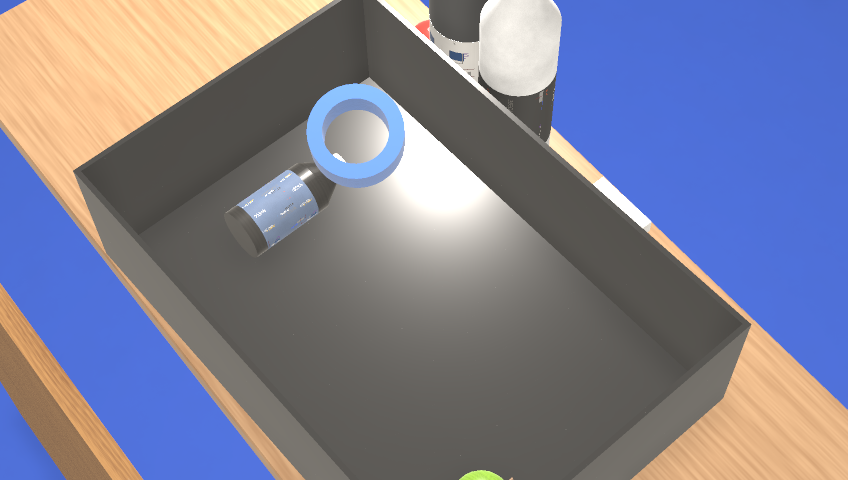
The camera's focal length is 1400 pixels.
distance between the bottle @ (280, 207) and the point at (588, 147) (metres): 1.35
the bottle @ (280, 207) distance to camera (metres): 1.59
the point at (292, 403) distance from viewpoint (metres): 1.53
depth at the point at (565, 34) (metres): 3.00
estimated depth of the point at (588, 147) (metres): 2.84
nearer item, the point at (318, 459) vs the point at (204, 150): point at (318, 459)
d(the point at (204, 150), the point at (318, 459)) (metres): 0.44
